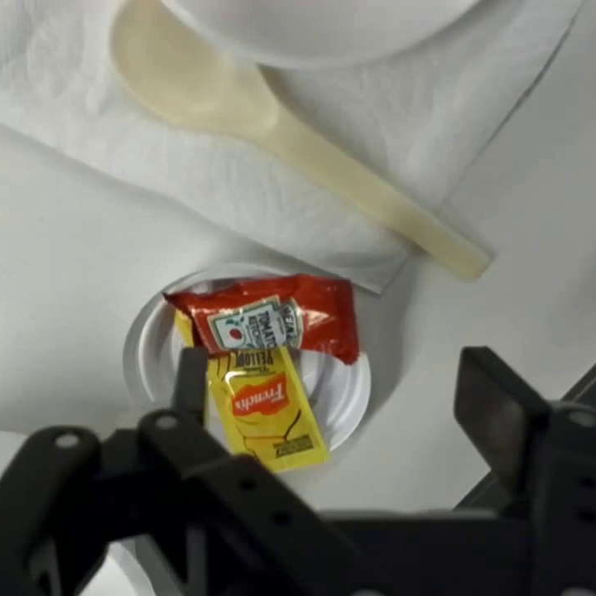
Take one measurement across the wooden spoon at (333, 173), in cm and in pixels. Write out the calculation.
True span ≈ 14.5 cm
Endpoints: (111, 28), (482, 271)
Span in the image = √((482 - 111)² + (271 - 28)²) = 443 px
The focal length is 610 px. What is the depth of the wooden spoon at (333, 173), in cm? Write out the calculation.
Distance = focal length × true span / span in the image = 610 × 14.5 / 443 = 20.0 cm
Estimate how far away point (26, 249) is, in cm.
23.2
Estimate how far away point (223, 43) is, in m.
0.17
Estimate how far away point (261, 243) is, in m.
0.21
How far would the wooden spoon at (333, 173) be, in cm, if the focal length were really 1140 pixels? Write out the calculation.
Distance = focal length × true span / span in the image = 1140 × 14.5 / 443 = 37.3 cm
